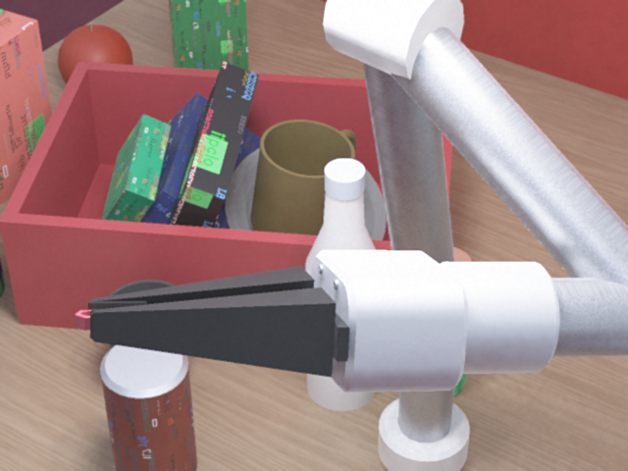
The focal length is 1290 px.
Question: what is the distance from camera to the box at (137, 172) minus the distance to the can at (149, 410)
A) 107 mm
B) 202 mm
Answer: B

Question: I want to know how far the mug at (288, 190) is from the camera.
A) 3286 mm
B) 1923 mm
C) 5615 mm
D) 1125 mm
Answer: D

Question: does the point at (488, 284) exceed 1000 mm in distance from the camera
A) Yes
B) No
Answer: B

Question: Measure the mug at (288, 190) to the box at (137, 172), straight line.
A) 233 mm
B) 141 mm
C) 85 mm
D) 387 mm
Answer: B

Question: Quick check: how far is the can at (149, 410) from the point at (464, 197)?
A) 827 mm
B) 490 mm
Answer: B

